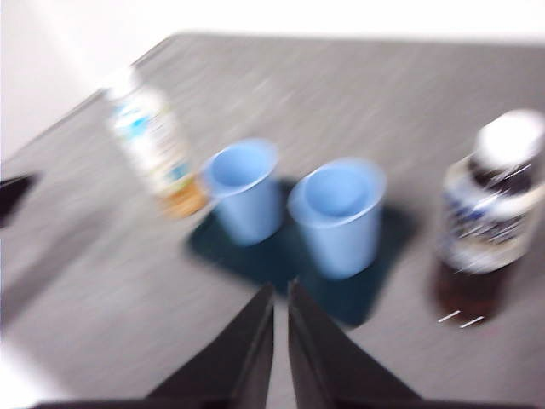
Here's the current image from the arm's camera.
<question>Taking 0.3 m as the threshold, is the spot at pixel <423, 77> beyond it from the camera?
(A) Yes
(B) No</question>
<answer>(A) Yes</answer>
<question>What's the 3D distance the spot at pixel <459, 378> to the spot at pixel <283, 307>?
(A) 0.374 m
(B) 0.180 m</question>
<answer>(B) 0.180 m</answer>
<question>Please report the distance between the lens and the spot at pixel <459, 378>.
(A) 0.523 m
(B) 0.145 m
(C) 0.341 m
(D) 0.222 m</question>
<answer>(C) 0.341 m</answer>
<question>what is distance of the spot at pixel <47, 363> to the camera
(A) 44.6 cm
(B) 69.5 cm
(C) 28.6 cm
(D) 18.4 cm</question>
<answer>(A) 44.6 cm</answer>
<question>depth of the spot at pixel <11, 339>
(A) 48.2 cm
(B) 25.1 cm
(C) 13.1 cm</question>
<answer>(A) 48.2 cm</answer>
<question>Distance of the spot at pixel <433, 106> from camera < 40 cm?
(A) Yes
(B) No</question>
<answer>(B) No</answer>
